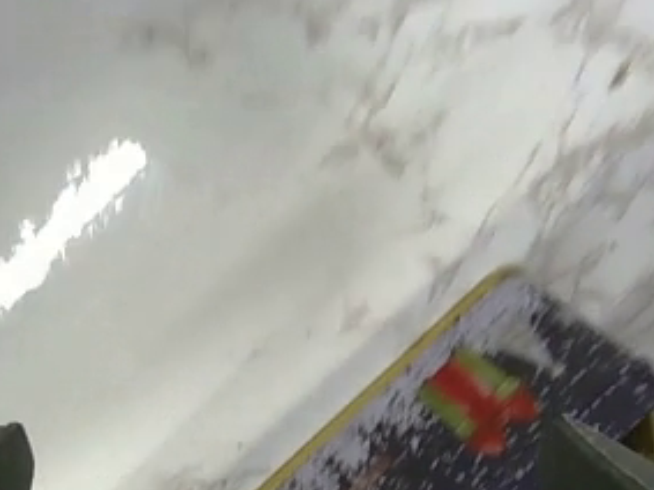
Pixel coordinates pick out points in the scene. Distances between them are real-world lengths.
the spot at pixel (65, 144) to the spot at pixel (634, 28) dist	0.14 metres.
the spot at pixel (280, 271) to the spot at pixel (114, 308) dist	0.04 metres.
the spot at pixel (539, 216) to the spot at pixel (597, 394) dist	0.05 metres.
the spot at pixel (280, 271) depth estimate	0.19 metres.
